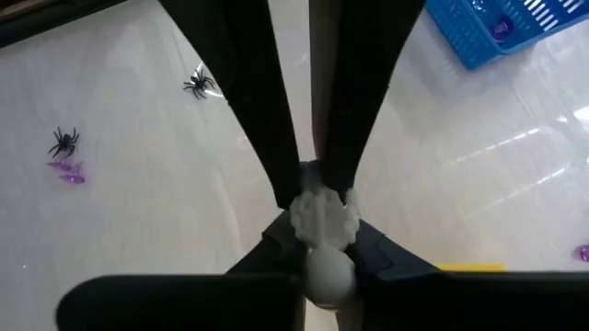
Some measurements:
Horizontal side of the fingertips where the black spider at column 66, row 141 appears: left
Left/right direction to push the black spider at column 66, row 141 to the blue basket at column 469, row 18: right.
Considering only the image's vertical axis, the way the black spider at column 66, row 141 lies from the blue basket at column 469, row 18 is down.
